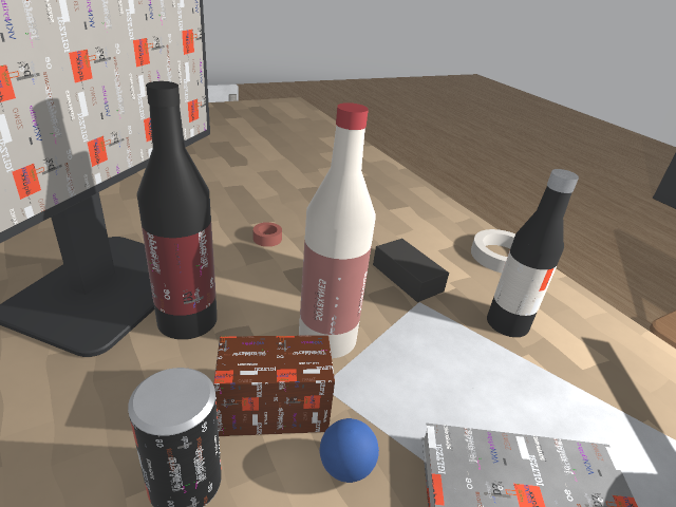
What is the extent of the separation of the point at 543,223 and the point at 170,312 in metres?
0.462

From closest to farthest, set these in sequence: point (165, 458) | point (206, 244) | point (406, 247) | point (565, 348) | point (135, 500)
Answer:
point (165, 458), point (135, 500), point (206, 244), point (565, 348), point (406, 247)

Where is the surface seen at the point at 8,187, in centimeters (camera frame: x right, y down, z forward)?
(-33.1, -6.6, 47.8)

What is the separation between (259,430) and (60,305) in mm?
323

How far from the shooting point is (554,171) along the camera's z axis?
0.558 meters

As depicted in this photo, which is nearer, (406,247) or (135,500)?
(135,500)

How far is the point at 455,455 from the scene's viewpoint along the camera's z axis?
1.525 ft

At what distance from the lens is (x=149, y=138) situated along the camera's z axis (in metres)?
0.654

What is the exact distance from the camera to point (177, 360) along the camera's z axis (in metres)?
0.566

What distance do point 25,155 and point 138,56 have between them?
0.196m

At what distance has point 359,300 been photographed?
562mm

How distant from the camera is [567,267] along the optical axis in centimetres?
244.0

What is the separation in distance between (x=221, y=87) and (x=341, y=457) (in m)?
1.432

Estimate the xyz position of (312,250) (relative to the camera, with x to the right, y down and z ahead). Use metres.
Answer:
(-0.028, -0.003, 0.518)

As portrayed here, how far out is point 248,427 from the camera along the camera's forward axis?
19.02 inches

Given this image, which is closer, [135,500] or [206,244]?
[135,500]

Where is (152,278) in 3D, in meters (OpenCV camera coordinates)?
(-0.216, 0.029, 0.555)

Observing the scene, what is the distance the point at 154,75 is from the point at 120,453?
18.27 inches

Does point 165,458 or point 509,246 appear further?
point 509,246

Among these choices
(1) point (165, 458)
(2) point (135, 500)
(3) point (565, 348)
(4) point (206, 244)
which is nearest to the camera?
(1) point (165, 458)

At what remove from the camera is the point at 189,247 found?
1.728 ft

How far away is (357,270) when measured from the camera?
52.7 centimetres

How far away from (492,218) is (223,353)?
2586 mm
